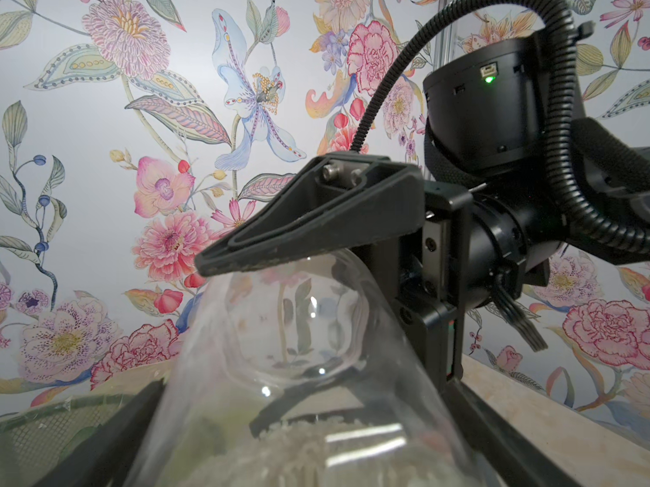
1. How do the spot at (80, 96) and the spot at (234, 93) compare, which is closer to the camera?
I'd say the spot at (80, 96).
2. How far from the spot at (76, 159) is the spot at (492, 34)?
About 34.9 in apart.
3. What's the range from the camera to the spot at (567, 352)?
Estimated at 27.5 in.
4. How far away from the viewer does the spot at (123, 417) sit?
Close to 2.9 in.
